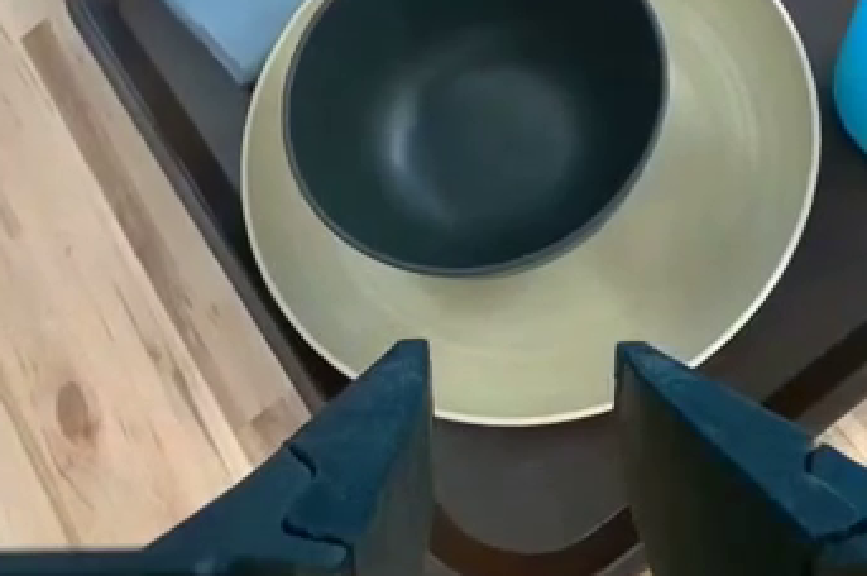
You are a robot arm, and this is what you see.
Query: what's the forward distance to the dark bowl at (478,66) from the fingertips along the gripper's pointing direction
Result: 27.8 cm.
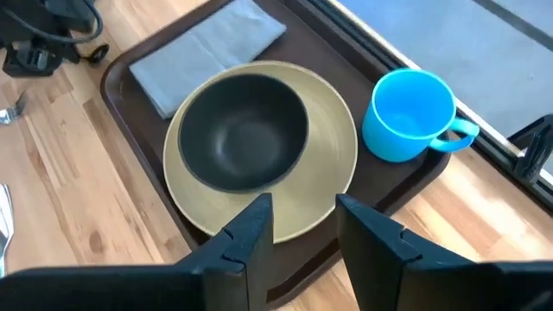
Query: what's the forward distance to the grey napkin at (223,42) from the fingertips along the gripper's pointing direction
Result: 39.9 cm.
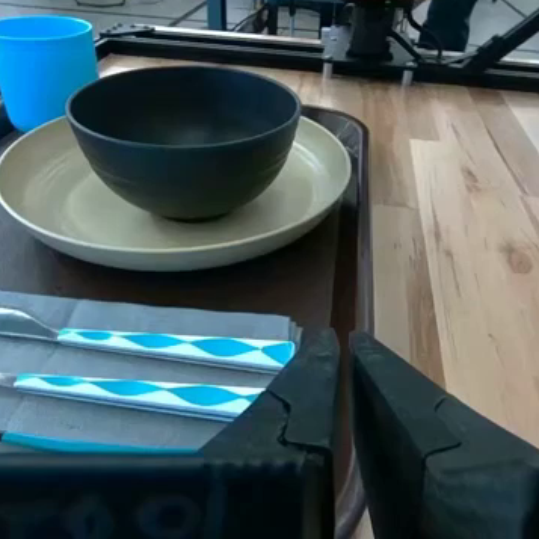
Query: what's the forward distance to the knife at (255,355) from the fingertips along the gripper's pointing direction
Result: 11.2 cm.
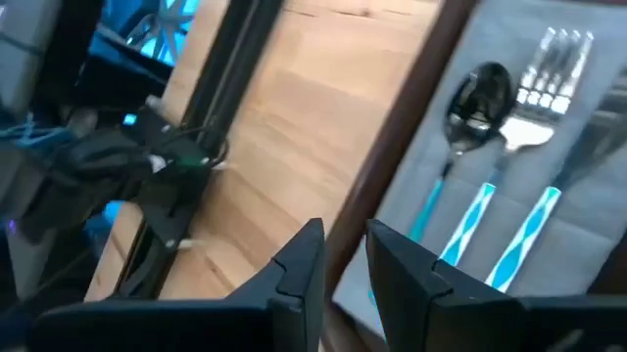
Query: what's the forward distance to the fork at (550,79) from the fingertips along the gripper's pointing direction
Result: 9.2 cm.
